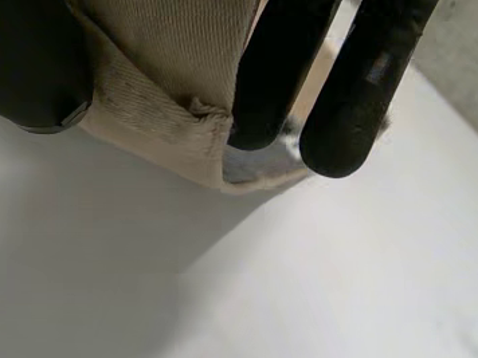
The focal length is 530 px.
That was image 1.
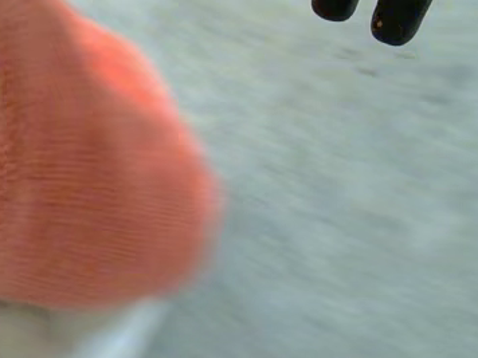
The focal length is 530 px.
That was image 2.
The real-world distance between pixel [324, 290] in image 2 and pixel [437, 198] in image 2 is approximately 6.4 inches.
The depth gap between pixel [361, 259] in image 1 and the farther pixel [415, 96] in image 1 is 11.3 inches.
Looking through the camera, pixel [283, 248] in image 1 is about 10.7 inches away.
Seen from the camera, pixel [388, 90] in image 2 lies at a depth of 22.1 inches.
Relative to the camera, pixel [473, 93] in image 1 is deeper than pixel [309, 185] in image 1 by 13.1 inches.
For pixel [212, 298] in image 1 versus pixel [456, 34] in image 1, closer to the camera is pixel [212, 298] in image 1.
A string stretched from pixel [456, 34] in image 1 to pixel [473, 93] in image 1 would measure 2.9 inches.
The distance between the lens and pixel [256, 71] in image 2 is 22.6 inches.
